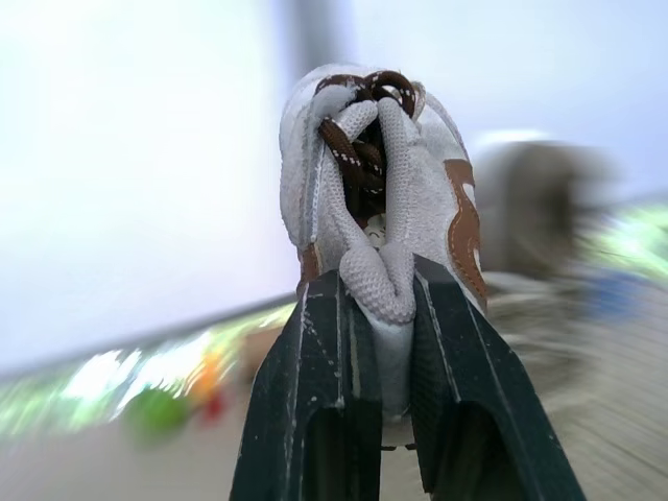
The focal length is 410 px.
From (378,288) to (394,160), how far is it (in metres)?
0.041

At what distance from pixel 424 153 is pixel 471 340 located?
0.061 meters

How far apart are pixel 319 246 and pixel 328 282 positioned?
2.3 centimetres

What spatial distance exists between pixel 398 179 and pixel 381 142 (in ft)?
0.045

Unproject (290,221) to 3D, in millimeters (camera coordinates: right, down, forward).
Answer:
(-12, -7, 112)

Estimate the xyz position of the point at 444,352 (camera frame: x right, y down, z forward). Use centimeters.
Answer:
(1.7, 1.6, 6.4)

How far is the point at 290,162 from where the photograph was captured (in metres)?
0.110

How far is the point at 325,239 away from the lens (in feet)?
0.317

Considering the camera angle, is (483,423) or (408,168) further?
(408,168)

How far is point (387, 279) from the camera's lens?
0.078 metres

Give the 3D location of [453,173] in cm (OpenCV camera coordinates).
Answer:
(3.3, -2.1, 11.6)

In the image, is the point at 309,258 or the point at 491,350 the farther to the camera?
the point at 309,258

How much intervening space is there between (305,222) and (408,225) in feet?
0.084

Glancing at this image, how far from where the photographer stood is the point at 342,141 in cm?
9.7

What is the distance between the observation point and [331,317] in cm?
6.8

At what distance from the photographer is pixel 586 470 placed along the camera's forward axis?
13.76 inches

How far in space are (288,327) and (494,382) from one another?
1.31 inches

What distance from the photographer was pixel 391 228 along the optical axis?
0.314 feet

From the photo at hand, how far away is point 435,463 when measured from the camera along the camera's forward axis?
6.5 cm

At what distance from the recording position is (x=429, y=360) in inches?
2.63

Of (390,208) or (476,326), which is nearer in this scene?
(476,326)
